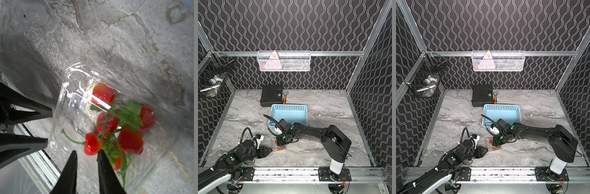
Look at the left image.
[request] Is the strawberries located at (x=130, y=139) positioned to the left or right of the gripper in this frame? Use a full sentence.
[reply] Relative to the end effector, the strawberries located at (x=130, y=139) falls on the right.
